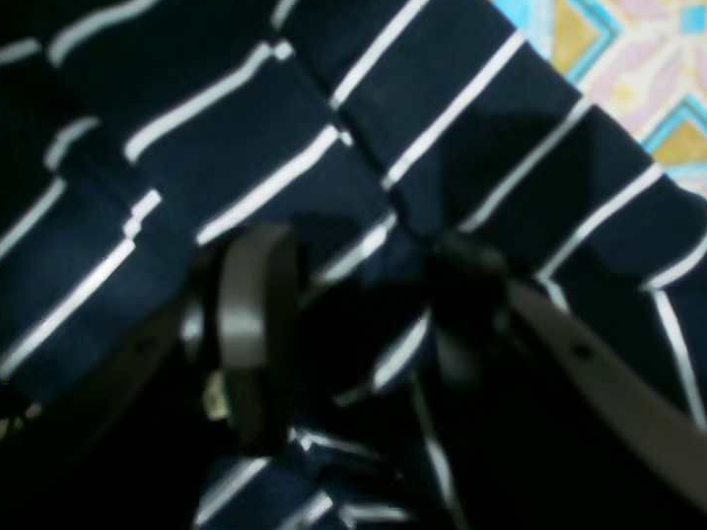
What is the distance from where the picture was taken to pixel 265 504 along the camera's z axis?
166 millimetres

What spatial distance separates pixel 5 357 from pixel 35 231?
0.129 feet

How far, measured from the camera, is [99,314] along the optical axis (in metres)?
0.16

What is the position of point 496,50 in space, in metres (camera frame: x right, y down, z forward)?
(0.038, -0.057, 0.147)

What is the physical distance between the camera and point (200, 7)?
14.7 centimetres

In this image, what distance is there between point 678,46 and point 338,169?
108 mm

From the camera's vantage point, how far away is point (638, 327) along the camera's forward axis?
0.14 meters

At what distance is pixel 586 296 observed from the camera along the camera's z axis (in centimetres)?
13.7

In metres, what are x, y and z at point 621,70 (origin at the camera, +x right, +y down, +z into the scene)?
(0.079, -0.057, 0.162)

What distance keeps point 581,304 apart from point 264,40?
0.356ft

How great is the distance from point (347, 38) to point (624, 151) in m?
0.08

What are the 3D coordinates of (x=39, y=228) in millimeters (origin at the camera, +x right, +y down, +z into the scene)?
(-91, -10, 158)

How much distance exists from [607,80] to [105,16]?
0.14 meters

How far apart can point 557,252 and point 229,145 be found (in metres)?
0.09

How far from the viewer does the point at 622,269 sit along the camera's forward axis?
138 millimetres

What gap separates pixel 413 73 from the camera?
0.15 meters

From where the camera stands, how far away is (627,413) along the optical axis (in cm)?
6.4

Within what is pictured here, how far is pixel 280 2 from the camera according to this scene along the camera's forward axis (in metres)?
0.15
